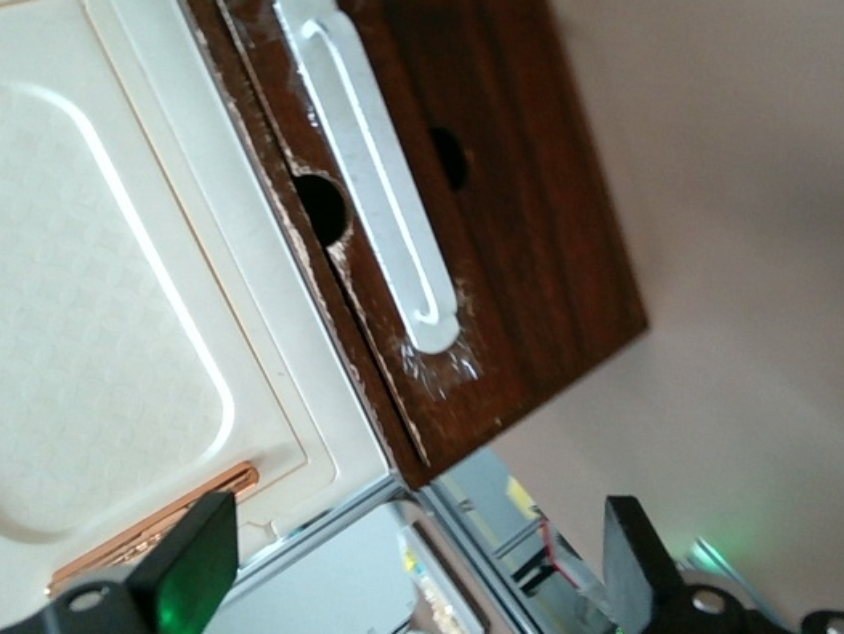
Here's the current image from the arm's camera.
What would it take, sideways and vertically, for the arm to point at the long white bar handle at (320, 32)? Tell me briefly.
Translate 5.7 centimetres to the left and 14.4 centimetres up.

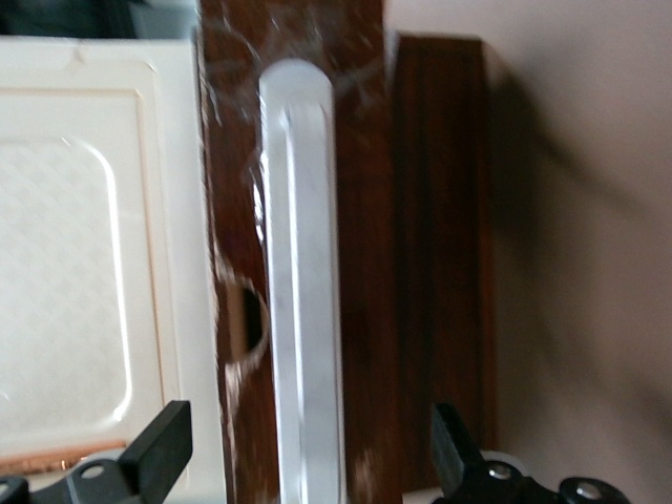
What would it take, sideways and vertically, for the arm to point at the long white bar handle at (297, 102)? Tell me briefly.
Translate 0.3 centimetres to the left and 11.1 centimetres up.

